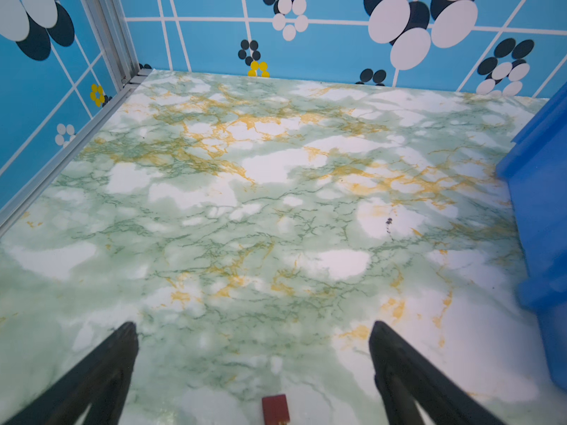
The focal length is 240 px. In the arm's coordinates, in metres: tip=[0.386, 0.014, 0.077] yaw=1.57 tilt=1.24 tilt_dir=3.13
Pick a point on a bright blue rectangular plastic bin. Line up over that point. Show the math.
Bright blue rectangular plastic bin: pixel (531, 177)
Where the gripper would land: (247, 374)
Gap right in the picture ≈ 0.253 m
Gap up in the picture ≈ 0.125 m
Picture right, in the arm's axes = (cos(yaw), sin(yaw)) = (cos(1.57), sin(1.57)) = (0.001, 1.000)
Picture up, in the arm's axes = (-sin(yaw), cos(yaw)) = (-1.000, 0.001)
Move = gap right × picture right + gap up × picture up = 0.253 × (0.001, 1.000) + 0.125 × (-1.000, 0.001) = (-0.125, 0.253) m
New position = tip + move = (0.386, 0.014) + (-0.125, 0.253) = (0.261, 0.267) m
Length of the move = √((-0.125)² + 0.253²) = 0.282 m
Already lined up (within 0.02 m)? 0.282 ≥ 0.02, so no
